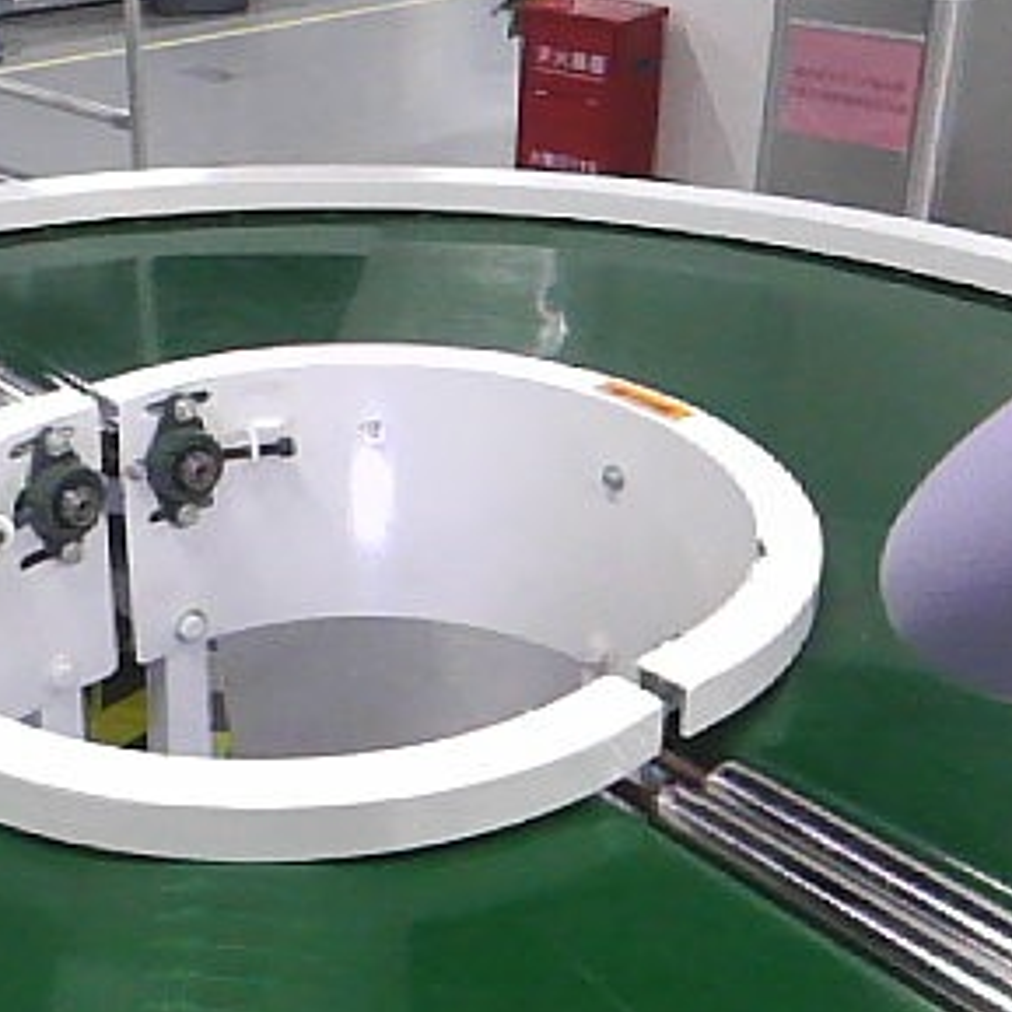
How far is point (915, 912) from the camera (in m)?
0.828
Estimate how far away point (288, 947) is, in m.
0.783
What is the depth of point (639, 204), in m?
1.753
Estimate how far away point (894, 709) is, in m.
0.968
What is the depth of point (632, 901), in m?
0.818
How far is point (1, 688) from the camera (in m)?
1.262
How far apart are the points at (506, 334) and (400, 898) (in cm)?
81.8
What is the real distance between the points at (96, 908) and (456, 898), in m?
0.171
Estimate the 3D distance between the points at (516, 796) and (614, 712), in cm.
8.1
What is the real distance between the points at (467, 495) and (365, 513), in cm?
8.5
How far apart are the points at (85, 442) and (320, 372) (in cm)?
19.7
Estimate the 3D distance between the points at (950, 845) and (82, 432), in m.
0.677
